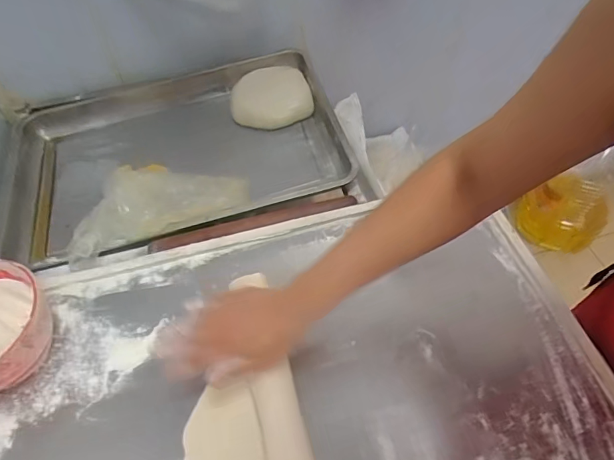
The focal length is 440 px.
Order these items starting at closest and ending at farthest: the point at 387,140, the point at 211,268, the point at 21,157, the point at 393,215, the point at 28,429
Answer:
1. the point at 393,215
2. the point at 28,429
3. the point at 211,268
4. the point at 21,157
5. the point at 387,140

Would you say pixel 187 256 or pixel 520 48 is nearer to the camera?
pixel 187 256

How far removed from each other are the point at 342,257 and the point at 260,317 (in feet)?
0.346

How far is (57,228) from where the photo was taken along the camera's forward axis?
0.746 m

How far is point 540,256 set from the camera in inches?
58.04

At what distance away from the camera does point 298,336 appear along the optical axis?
0.452 meters

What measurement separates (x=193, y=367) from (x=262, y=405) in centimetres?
8.5

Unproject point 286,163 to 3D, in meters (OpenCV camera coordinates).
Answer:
(-0.036, -0.118, 0.788)

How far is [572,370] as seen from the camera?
1.673ft

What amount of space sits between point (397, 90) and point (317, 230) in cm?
65.0

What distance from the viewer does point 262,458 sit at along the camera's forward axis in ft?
1.505

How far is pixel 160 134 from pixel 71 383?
48.6 centimetres

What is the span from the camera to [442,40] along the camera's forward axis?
1.094 meters

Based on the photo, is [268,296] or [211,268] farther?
[211,268]

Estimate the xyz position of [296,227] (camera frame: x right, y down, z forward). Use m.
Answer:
(-0.015, -0.003, 0.645)

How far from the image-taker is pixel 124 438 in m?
0.490

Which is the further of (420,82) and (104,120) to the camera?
(420,82)

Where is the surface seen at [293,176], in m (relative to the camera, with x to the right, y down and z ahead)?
(-0.024, -0.093, 0.773)

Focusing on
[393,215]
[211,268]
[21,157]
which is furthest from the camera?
[21,157]

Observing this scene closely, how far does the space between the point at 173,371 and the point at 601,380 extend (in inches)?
18.78

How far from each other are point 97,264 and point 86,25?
1.936 ft

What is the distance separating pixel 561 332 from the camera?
53.7cm

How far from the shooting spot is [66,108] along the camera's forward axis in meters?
0.878
